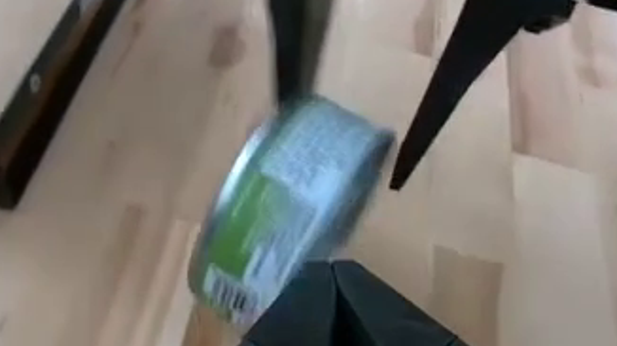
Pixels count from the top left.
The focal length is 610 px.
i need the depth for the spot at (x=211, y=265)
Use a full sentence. Seen from the camera, the spot at (x=211, y=265) lies at a depth of 177 millimetres.
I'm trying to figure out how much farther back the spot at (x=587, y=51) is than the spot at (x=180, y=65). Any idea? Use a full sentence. The difference in camera distance, the spot at (x=587, y=51) minus the spot at (x=180, y=65), is 75 millimetres.
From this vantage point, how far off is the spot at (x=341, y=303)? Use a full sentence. The camera sees the spot at (x=341, y=303) at a depth of 88 millimetres.
